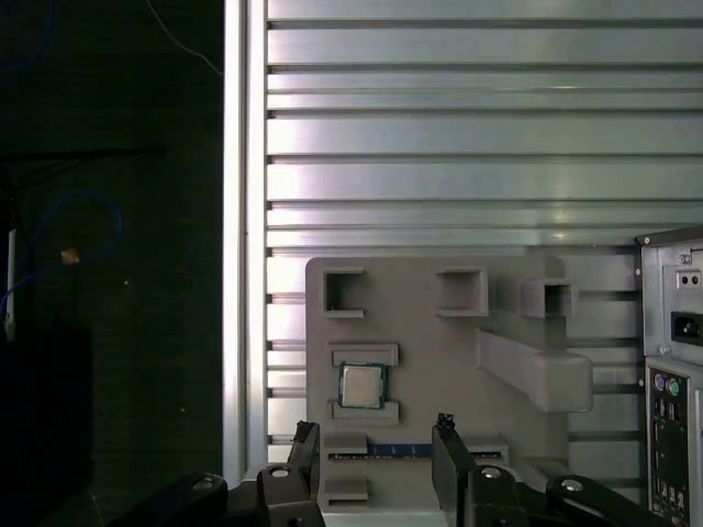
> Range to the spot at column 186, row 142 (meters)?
1.23 metres.
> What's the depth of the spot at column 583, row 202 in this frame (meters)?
0.37 metres.
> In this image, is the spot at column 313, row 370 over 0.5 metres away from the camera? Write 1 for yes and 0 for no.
0
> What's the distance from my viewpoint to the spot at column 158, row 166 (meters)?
1.23 metres.
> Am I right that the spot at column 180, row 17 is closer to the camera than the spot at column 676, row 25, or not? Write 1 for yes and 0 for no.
0
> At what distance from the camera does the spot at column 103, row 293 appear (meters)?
1.21 metres.
